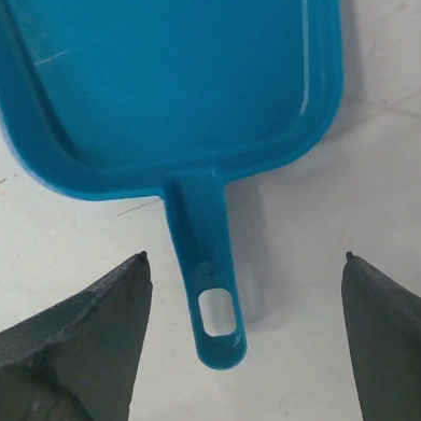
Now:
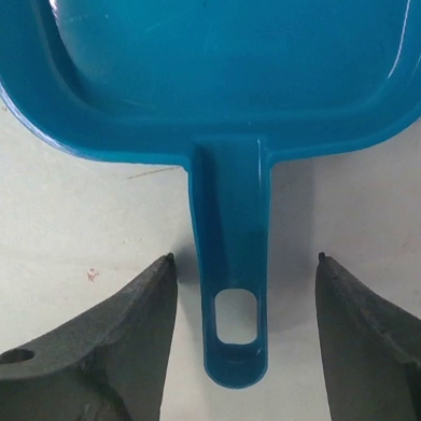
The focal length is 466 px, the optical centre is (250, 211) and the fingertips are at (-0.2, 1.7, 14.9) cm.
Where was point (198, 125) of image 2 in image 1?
[166, 166]
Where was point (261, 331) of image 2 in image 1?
[238, 321]
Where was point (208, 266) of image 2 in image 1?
[188, 273]
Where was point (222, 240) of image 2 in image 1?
[197, 250]
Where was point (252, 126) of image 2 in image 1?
[207, 161]
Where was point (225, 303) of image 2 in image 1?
[209, 305]
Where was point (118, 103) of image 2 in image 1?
[104, 159]
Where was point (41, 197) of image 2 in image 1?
[51, 240]
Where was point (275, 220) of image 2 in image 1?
[236, 230]
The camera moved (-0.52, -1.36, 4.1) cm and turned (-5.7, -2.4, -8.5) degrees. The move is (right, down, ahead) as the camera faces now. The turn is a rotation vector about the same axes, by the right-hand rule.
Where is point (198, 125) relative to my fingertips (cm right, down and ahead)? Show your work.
Same point in image 1: (166, 166)
Lens distortion: small
Without the rotation = (166, 166) rotated by (5.7, 2.4, 8.5) degrees = (196, 109)
Parallax in y = 109 - 125 = -16 px
Pixels from centre = 109 - 211 = -102 px
Depth = (focal length × move down - pixels from centre × move ahead) / parallax = (466 × (-1.36) - (-102) × 4.1) / (-16) = (-633.76 - (-418.2)) / (-16) = -215.56 / (-16) = 13.5 cm
Right of the camera = (x - centre x) × depth / focal length = (198 - 250) × 13.5 / 466 = -1.5 cm
Down from the camera = (y - centre y) × depth / focal length = (125 - 211) × 13.5 / 466 = -2.5 cm
Offset = (right, down, depth) - fingertips = (-1.5, -2.5, 13.5) - (-0.2, 1.7, 14.9) = (-1.3, -4.2, -1.4) cm
If I closed now, would that point be between the fingertips? no
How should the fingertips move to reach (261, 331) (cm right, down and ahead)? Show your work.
Same point in image 1: (238, 321)
Lens distortion: small
Without the rotation = (238, 321) rotated by (5.7, 2.4, 8.5) degrees = (245, 272)
Parallax in y = 272 - 331 = -59 px
Pixels from centre = 272 - 211 = 61 px
Depth = (focal length × move down - pixels from centre × move ahead) / parallax = (466 × (-1.36) - 61 × 4.1) / (-59) = (-633.76 - 250.1) / (-59) = -883.86 / (-59) = 15.0 cm
Right of the camera = (x - centre x) × depth / focal length = (261 - 250) × 15.0 / 466 = 0.4 cm
Down from the camera = (y - centre y) × depth / focal length = (331 - 211) × 15.0 / 466 = 3.9 cm
Offset = (right, down, depth) - fingertips = (0.4, 3.9, 15.0) - (-0.2, 1.7, 14.9) = (0.6, 2.2, 0.1) cm
If I closed now, would that point be between the fingertips? maybe
